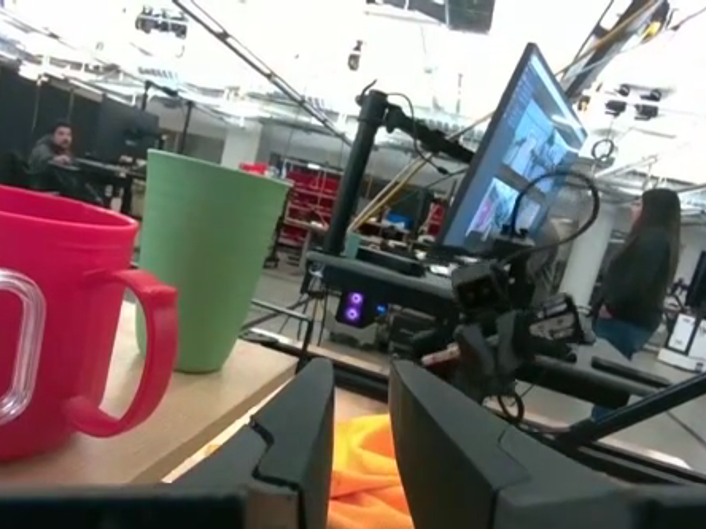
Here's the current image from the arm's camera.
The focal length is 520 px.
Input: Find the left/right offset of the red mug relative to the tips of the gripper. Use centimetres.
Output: Estimate: 9 cm left.
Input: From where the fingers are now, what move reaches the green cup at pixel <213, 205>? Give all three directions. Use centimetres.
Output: 7 cm left, 0 cm up and 18 cm forward in the gripper frame.
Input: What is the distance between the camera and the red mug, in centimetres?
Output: Roughly 17 cm from the viewpoint.
